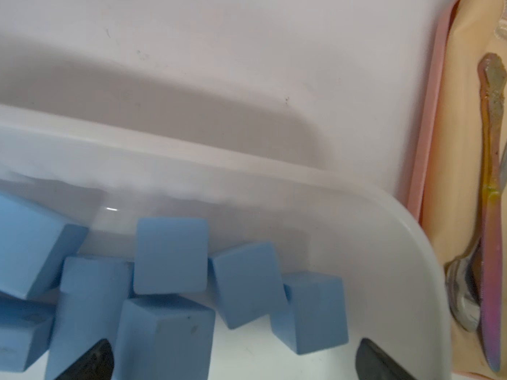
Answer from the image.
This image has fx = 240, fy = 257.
Are my finger tips less than 23 millimeters off from the blue cube at (170,270)? (Y/N)
N
Are the gripper and the white tray at (393,277) aligned to within 30 millimeters? (Y/N)
N
The blue block at (8,247): left or right of the hand? Tell me briefly.
Left, no doubt.
Depth reading at the blue block at (8,247)? Tell me briefly.
Approximately 89 millimeters.
Quick check: fingertips to the white tray at (393,277), along the approach axis, how far? Tell me briefly.
22 millimeters or so.
